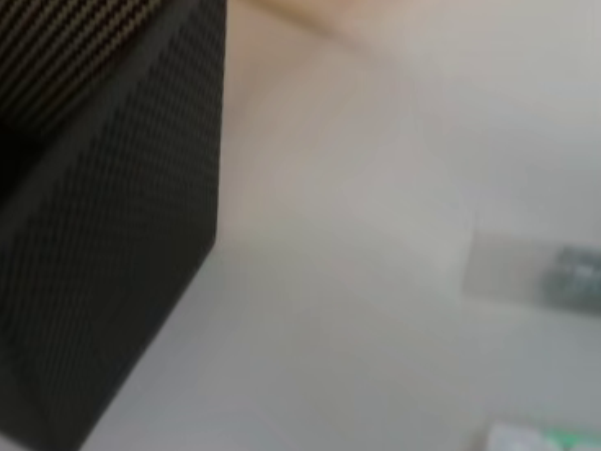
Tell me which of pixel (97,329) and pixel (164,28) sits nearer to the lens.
pixel (164,28)
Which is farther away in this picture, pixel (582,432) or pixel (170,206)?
pixel (582,432)
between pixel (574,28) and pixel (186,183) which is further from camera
pixel (574,28)
